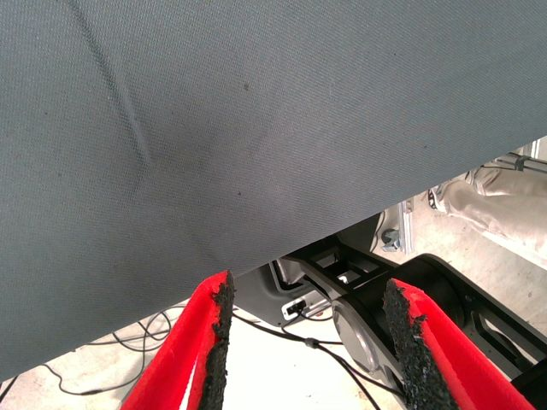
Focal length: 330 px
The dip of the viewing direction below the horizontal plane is 61°.
